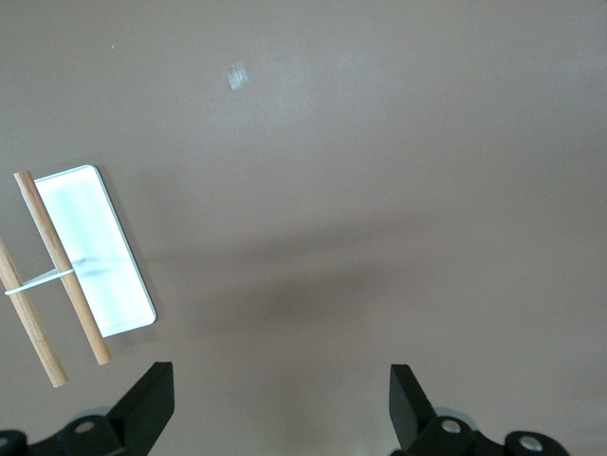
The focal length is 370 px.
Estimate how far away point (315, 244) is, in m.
0.530
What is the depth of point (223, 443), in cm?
59.6
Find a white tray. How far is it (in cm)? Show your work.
Pixel: (74, 195)
Edge pixels: (64, 171), (129, 330)
Size in pixels = sqrt((129 - 64)^2 + (330 - 171)^2) = 172 px
Real size ≈ 24.4 cm
Distance = focal length * real size / size in pixels = 370 * 24.4 / 172 = 52.5 cm
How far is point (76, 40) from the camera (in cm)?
46.7
